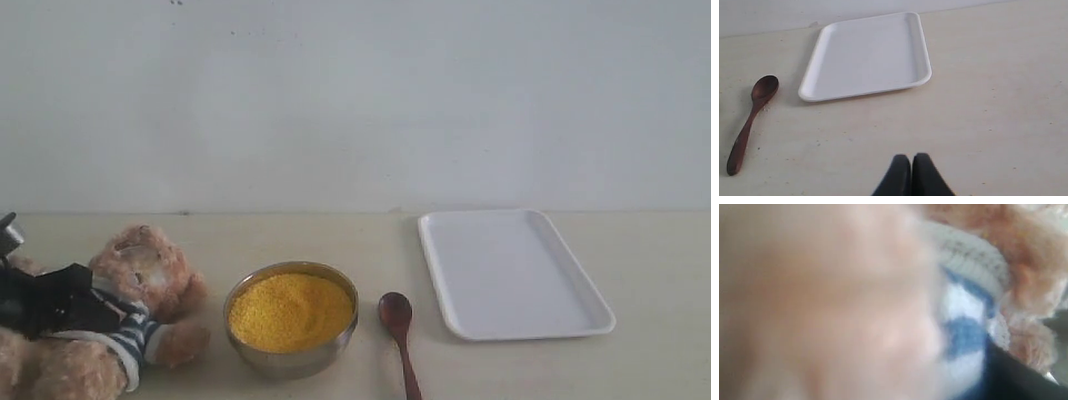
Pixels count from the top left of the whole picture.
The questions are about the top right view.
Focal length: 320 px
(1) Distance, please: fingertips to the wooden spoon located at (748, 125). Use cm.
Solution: It's 36.7 cm.
